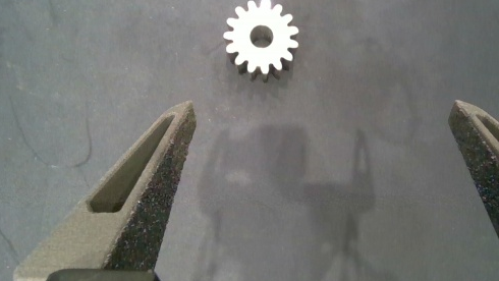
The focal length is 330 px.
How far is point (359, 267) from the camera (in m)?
0.256
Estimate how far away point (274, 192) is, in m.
0.251
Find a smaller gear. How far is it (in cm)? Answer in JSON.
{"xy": [277, 45], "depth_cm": 22.3}
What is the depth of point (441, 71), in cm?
26.4
